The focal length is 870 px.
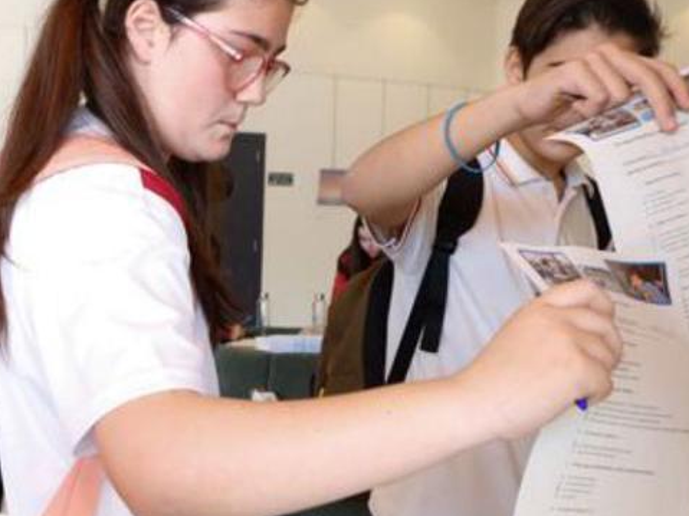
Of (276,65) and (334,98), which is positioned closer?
(276,65)

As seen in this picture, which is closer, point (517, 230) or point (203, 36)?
point (203, 36)

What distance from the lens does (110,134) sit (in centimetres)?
76

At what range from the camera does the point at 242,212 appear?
858cm

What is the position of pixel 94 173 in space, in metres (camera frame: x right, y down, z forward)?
(-0.19, -0.06, 0.65)

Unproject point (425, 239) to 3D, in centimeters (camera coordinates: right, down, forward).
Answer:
(12, -3, 136)

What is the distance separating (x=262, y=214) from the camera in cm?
869

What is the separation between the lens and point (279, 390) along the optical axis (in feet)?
11.7

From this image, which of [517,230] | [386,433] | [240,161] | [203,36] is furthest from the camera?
[240,161]

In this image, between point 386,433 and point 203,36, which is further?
point 203,36

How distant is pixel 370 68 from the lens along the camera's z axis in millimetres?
9342

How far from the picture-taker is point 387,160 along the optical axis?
3.81ft

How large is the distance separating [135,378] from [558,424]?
291 millimetres

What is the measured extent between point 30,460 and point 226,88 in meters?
0.40

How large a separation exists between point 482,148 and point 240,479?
666mm

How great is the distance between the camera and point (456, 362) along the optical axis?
1.34 metres

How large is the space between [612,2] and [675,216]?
0.67 m

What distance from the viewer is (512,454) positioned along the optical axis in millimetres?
1326

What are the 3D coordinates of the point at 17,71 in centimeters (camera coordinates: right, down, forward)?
(-254, -145, 652)

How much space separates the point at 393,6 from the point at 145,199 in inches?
367

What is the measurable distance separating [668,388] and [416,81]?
30.4ft

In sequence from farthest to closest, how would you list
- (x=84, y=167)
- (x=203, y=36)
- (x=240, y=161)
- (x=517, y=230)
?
(x=240, y=161), (x=517, y=230), (x=203, y=36), (x=84, y=167)

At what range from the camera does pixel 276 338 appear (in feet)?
14.1
